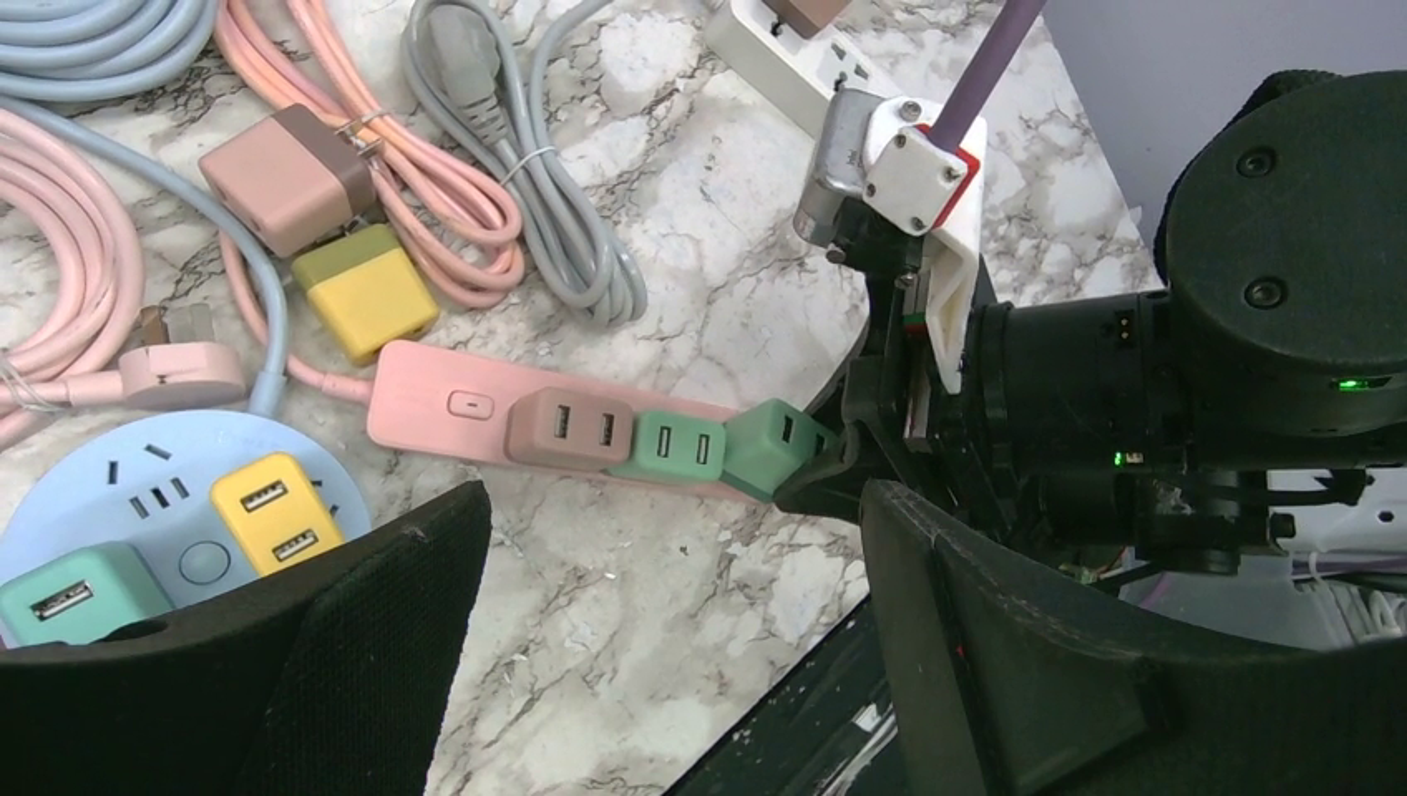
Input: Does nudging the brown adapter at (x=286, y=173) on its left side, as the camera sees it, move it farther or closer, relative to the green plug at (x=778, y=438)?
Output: Closer
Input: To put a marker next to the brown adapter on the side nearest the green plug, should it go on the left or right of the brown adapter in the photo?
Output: Right
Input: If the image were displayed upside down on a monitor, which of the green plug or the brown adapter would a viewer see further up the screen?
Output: The green plug
